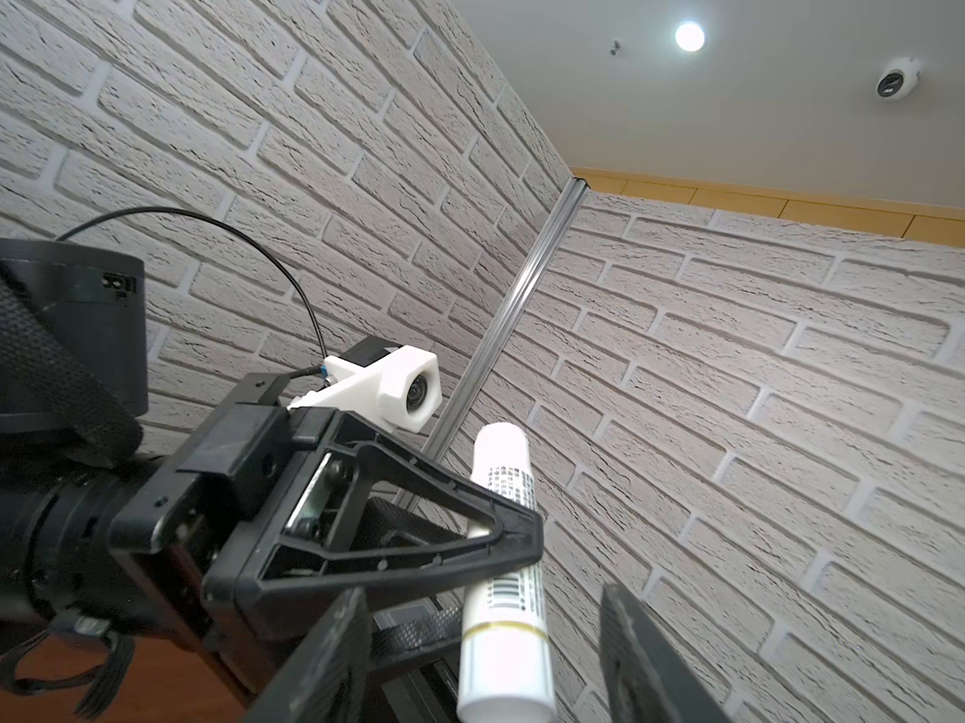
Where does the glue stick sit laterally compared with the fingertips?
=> 4 mm to the right
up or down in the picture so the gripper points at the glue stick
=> down
